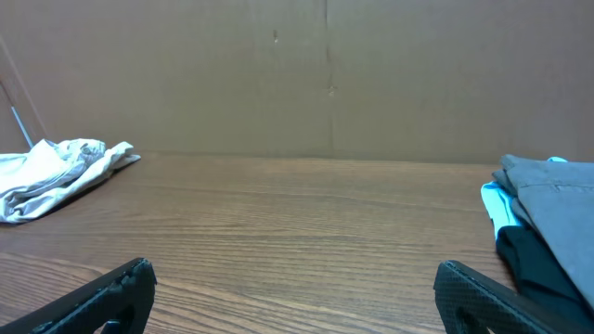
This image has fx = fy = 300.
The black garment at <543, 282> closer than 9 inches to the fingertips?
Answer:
Nope.
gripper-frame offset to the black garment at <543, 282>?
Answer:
Right 9.1 inches; down 5.6 inches; forward 5.4 inches.
